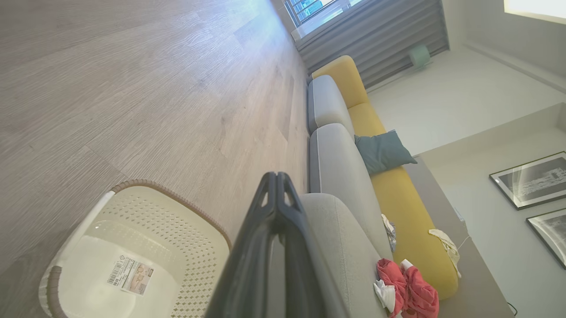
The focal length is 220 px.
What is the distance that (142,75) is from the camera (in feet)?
2.121

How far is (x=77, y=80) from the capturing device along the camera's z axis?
48.0cm

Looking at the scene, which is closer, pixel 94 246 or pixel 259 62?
pixel 94 246

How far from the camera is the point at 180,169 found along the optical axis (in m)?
0.639

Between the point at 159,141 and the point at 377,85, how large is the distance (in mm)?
3899

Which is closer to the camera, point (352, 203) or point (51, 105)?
point (51, 105)

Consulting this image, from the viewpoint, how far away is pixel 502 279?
4.883 feet

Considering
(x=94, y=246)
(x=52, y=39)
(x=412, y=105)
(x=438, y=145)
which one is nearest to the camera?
(x=94, y=246)

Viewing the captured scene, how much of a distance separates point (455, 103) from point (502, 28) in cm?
112.0

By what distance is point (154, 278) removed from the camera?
449 mm

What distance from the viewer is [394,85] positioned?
3478 millimetres

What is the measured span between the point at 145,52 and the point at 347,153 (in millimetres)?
1255

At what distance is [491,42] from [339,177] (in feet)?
10.855

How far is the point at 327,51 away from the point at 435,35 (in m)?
1.689

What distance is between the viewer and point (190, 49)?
912mm

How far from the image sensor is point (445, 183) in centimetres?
225.4

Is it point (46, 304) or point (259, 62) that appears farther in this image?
point (259, 62)

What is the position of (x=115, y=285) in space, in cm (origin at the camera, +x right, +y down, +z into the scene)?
(-30.6, 24.9, 38.7)

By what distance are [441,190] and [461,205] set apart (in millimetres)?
451

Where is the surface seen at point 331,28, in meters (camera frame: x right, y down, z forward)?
(0.791, -1.941, 3.355)

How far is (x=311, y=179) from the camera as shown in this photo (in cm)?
148.4

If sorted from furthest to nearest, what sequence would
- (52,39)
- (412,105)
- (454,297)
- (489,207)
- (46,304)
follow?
(412,105)
(489,207)
(454,297)
(52,39)
(46,304)

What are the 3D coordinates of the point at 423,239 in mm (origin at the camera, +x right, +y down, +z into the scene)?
(916, 560, 1361)
